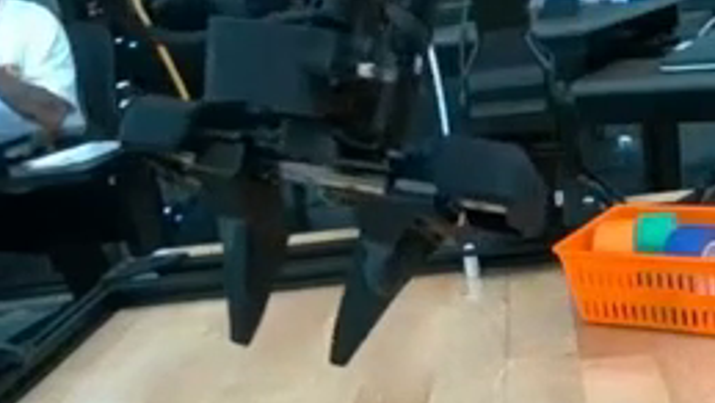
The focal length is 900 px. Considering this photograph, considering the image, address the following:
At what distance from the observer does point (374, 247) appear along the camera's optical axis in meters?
0.397

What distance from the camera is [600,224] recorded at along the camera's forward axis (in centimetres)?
64.0

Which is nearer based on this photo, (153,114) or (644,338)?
(153,114)

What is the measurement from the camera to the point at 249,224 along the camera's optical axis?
16.58 inches

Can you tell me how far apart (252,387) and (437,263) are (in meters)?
0.235

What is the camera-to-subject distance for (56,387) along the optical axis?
673mm

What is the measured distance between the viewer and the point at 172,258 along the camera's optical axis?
2.939 ft

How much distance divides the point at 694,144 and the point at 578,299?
81.3cm

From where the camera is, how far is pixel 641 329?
58.1 cm

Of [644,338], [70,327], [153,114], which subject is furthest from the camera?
[70,327]

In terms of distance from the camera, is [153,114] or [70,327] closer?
[153,114]

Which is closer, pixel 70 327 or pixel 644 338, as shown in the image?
pixel 644 338

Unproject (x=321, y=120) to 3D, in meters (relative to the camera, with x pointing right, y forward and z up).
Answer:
(-0.013, 0.396, 0.034)

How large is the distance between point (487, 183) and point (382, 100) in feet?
0.179

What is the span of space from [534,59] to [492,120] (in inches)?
2.21

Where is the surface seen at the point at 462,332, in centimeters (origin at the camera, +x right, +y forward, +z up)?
(7.5, 63.3, -9.3)

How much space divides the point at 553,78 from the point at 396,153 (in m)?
0.334

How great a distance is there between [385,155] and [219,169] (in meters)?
0.073

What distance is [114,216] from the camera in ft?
7.250

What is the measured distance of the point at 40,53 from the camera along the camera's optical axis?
2414 mm

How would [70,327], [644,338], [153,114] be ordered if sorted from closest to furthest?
[153,114]
[644,338]
[70,327]

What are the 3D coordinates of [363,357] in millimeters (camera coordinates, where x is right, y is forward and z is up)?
(5, 626, -109)

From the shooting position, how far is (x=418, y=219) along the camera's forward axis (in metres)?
0.387
